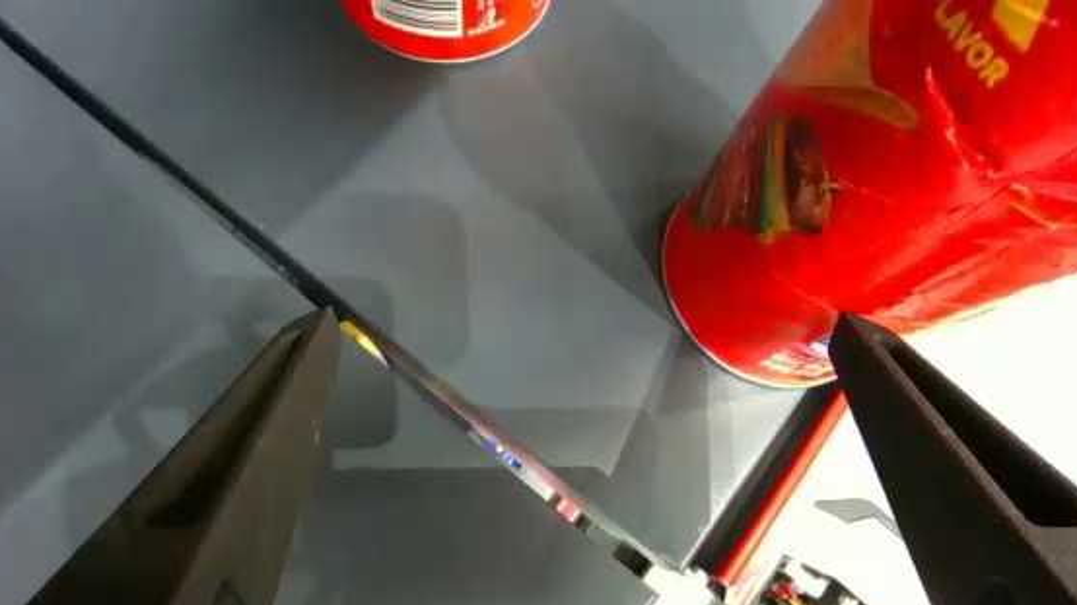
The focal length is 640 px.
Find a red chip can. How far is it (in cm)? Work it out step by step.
Position in the image: (436, 30)
Edge pixels: (364, 31), (529, 31)
Size in the image = 529 - 364 = 165 px
Actual size ~ 4.7 cm
Distance = focal length * actual size / size in the image = 640 * 4.7 / 165 = 18.2 cm
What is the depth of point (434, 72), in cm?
18.8
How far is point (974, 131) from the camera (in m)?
0.083
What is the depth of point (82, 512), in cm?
15.0
